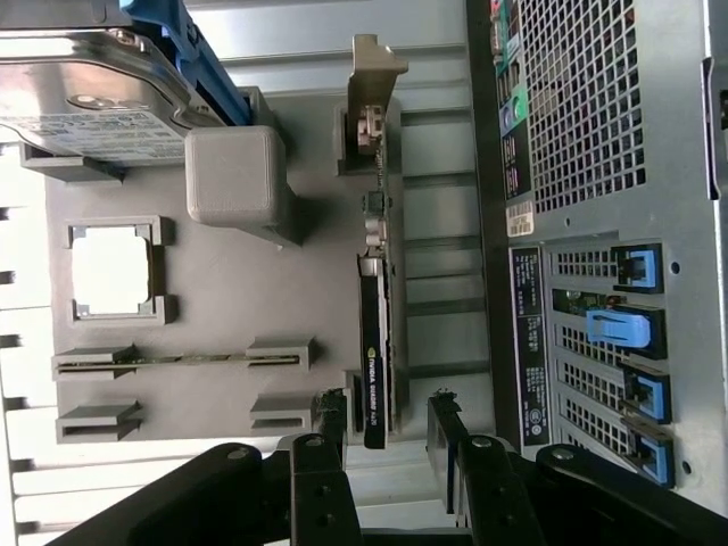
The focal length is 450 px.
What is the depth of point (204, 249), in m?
0.27
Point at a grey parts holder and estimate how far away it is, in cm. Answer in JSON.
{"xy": [239, 190], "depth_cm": 13.3}
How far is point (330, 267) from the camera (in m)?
0.27
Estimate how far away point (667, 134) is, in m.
0.13
